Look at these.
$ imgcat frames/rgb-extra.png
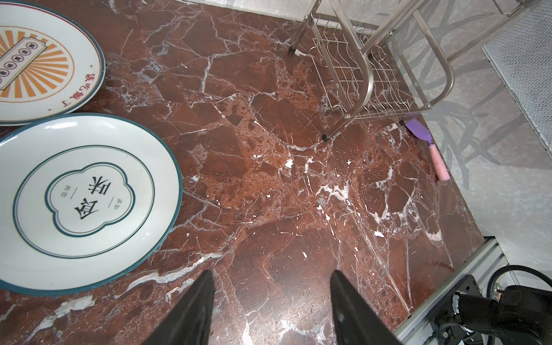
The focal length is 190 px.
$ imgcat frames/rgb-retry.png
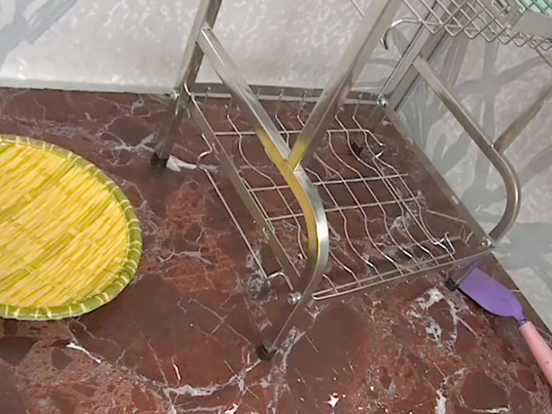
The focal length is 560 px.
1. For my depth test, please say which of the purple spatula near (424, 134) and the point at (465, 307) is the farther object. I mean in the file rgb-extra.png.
The purple spatula near (424, 134)
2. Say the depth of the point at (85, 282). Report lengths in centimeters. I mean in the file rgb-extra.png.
20.8 centimetres
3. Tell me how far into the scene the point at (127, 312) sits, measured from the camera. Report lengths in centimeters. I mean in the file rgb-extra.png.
23.0 centimetres
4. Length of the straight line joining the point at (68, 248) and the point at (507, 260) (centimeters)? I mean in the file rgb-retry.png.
64.7 centimetres
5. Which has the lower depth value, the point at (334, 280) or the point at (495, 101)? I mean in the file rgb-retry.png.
The point at (334, 280)
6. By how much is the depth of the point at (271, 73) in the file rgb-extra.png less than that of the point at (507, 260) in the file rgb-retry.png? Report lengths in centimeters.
41.4 centimetres
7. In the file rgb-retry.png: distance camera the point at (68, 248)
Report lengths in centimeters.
48.6 centimetres
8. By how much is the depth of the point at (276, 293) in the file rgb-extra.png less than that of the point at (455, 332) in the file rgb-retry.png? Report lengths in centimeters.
35.3 centimetres
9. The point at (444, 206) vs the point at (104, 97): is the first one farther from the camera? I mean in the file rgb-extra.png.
Yes
